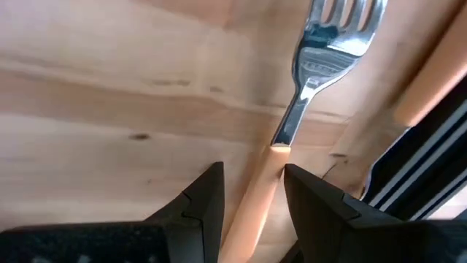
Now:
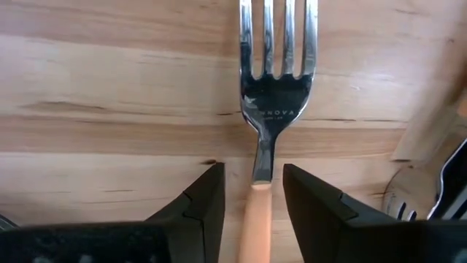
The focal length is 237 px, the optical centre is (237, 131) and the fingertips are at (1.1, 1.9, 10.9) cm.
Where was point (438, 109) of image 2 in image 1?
[377, 110]
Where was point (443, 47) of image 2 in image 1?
[393, 50]
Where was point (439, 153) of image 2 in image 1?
[371, 152]
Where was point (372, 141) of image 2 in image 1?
[317, 133]
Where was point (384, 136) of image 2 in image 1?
[329, 130]
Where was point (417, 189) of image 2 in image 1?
[348, 183]
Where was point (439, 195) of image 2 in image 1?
[366, 189]
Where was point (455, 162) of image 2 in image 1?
[383, 161]
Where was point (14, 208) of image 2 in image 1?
out of view
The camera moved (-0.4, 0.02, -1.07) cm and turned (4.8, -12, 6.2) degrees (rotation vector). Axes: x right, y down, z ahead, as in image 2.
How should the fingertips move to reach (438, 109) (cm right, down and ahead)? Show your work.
In image 1: (377, 110)
Lens distortion: small
Corrected for the turn = (377, 110) rotated by (-4.8, 12, -6.2) degrees = (450, 108)
Disparity in x = 450 − 438 = 12 px
Pixels from centre = 450 − 237 = 213 px
Depth = (focal length × move right − pixels from centre × move ahead) ÷ disparity = (237 × (-0.4) − 213 × (-1.07)) ÷ 12 = (-94.8 − (-227.91)) ÷ 12 = 133.11 ÷ 12 = 11.1 cm
Right of the camera = (x − centre x) × depth ÷ focal length = (438 − 237) × 11.1 ÷ 237 = 9.4 cm
Down from the camera = (y − centre y) × depth ÷ focal length = (109 − 131) × 11.1 ÷ 237 = -1.0 cm
Offset = (right, down, depth) − fingertips = (9.4, -1.0, 11.1) − (1.1, 1.9, 10.9) = (8.3, -2.9, 0.2) cm
Would closing now pinch that exact spot? no
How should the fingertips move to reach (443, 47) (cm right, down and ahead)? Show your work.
In image 1: (393, 50)
Lens distortion: small
Corrected for the turn = (393, 50) rotated by (-4.8, 12, -6.2) degrees = (459, 38)
Disparity in x = 459 − 443 = 16 px
Pixels from centre = 459 − 237 = 222 px
Depth = (focal length × move right − pixels from centre × move ahead) ÷ disparity = (237 × (-0.4) − 222 × (-1.07)) ÷ 16 = (-94.8 − (-237.54)) ÷ 16 = 142.74 ÷ 16 = 8.9 cm
Right of the camera = (x − centre x) × depth ÷ focal length = (443 − 237) × 8.9 ÷ 237 = 7.7 cm
Down from the camera = (y − centre y) × depth ÷ focal length = (47 − 131) × 8.9 ÷ 237 = -3.2 cm
Offset = (right, down, depth) − fingertips = (7.7, -3.2, 8.9) − (1.1, 1.9, 10.9) = (6.6, -5.1, -2.0) cm
Would closing now pinch that exact spot? no
